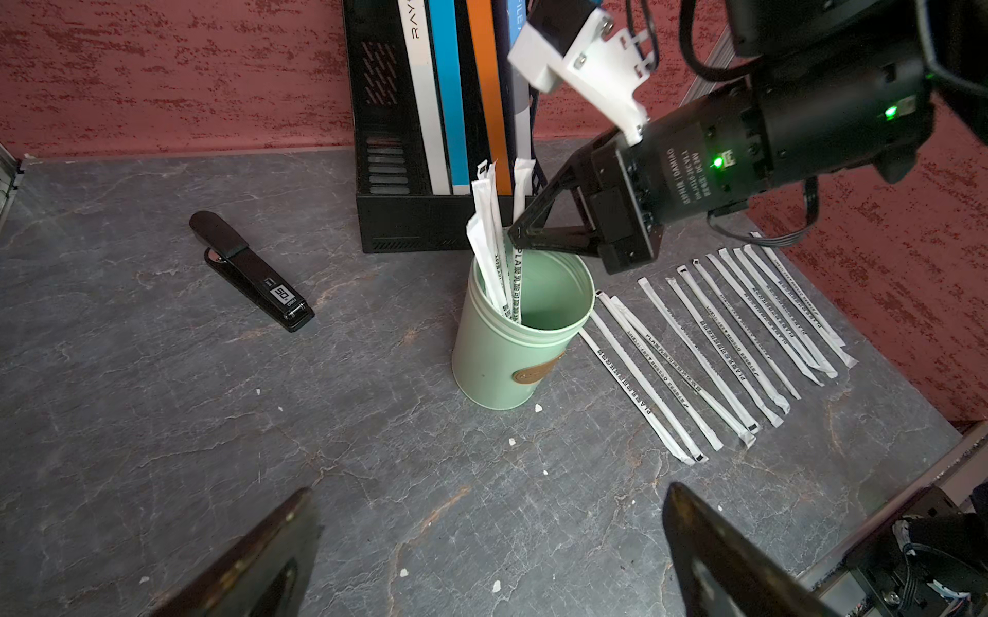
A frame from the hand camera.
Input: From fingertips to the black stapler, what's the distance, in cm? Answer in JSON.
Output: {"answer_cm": 39.1}
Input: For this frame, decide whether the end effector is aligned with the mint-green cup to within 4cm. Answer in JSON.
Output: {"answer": false}
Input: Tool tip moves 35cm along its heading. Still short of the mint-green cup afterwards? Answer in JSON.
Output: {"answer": false}
